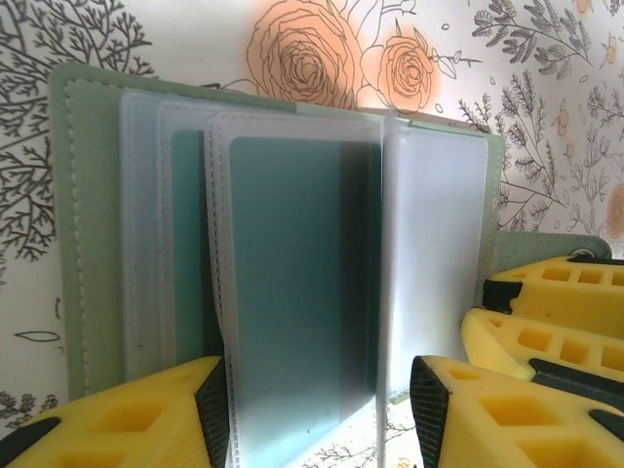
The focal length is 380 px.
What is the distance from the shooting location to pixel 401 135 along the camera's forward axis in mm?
127

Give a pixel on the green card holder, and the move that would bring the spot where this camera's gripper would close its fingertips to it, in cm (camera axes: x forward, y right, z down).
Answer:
(73, 244), offset (-1.2, -5.4, -3.2)

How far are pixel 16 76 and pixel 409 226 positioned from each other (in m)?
0.113

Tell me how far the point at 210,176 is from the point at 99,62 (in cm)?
3.4

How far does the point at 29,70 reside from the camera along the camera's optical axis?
0.076 meters

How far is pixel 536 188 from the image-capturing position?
0.637 ft

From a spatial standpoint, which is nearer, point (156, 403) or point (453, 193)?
point (156, 403)

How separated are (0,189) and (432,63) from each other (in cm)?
13.6

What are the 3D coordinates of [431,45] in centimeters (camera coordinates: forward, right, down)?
(13.9, 4.3, -7.0)

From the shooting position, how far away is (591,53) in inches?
8.26

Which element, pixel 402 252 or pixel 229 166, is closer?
pixel 229 166

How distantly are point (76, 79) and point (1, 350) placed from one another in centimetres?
5.9

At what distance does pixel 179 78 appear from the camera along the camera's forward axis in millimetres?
92

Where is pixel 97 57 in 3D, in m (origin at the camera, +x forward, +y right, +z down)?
(0.082, -0.047, -0.039)

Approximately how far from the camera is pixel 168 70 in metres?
0.090

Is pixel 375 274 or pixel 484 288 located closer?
pixel 375 274

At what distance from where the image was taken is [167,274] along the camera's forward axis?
88 mm

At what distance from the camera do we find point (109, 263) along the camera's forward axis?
0.275 feet

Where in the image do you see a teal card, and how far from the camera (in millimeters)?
(292, 292), 106 millimeters
